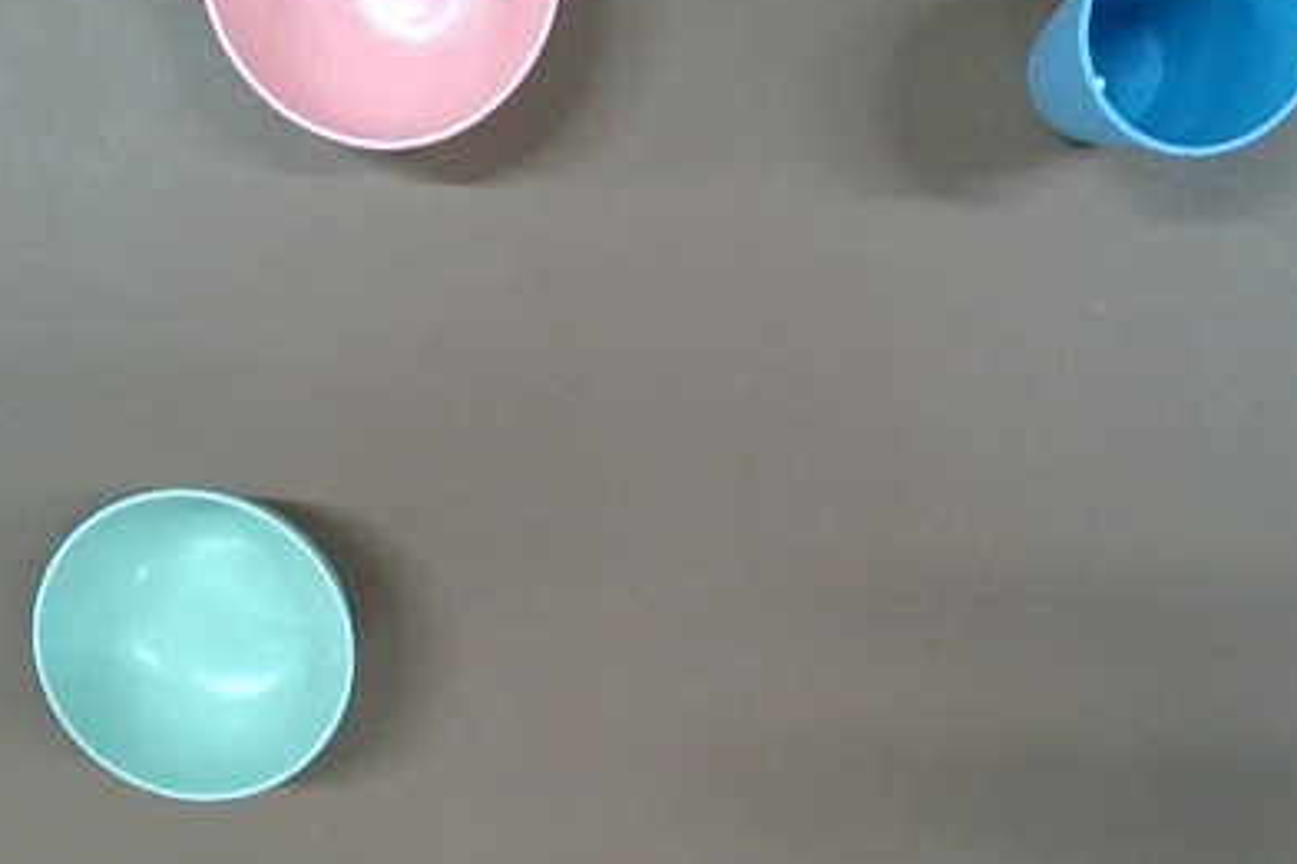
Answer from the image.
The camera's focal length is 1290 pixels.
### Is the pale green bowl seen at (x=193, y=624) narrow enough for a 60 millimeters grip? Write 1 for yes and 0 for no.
0

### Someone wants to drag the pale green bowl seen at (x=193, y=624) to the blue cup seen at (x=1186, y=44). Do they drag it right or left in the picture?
Right

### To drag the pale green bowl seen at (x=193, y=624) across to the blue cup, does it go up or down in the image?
Up

